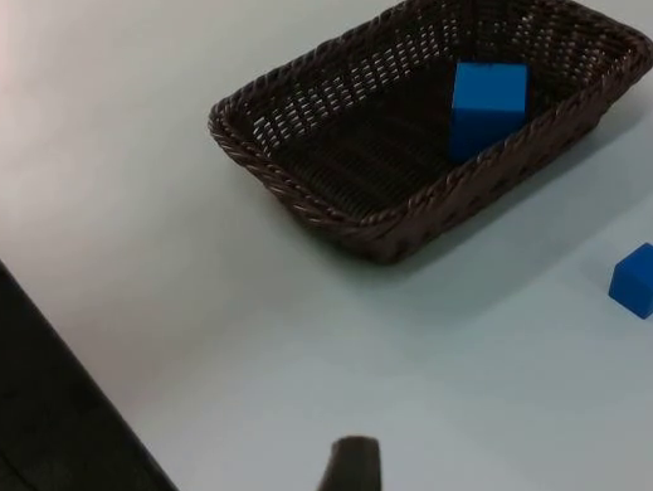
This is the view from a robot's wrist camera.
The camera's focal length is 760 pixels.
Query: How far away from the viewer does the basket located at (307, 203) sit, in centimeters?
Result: The depth is 47.7 centimeters.
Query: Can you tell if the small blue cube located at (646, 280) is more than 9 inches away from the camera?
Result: yes
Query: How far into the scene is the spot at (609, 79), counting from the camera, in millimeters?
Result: Roughly 530 millimeters.
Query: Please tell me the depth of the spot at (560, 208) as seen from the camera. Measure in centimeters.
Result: Its depth is about 54.8 centimeters.
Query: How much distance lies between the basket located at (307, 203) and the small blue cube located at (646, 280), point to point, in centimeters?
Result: I'd say 21.0 centimeters.
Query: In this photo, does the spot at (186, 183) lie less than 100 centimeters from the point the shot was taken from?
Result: yes
